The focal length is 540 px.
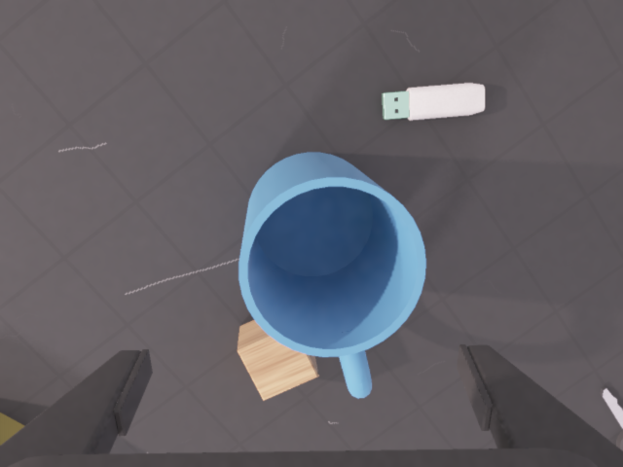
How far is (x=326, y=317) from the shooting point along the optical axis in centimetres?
22.0

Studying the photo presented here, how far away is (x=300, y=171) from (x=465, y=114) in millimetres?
99

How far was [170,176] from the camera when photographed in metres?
0.257

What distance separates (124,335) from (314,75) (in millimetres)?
161

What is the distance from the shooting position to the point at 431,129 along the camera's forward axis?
0.261m

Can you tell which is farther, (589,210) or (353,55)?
(589,210)

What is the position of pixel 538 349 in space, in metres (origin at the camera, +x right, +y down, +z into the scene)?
(0.125, 0.064, 0.296)

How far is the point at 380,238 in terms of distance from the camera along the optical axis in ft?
0.809

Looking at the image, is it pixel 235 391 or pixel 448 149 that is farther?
pixel 235 391

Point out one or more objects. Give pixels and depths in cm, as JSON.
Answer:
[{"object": "mug", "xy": [329, 261], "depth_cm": 26.9}, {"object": "plug", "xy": [434, 101], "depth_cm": 25.0}, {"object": "cube", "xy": [273, 362], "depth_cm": 25.3}]

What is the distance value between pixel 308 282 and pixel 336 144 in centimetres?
6.8

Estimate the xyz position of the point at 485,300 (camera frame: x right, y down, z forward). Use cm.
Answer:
(9.3, 3.6, 28.6)

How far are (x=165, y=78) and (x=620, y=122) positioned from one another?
223 mm

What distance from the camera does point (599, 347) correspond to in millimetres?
299

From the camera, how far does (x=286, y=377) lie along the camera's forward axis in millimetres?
255

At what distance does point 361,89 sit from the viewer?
10.00 inches

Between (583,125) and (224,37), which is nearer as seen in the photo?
(224,37)

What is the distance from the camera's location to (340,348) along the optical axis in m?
0.192
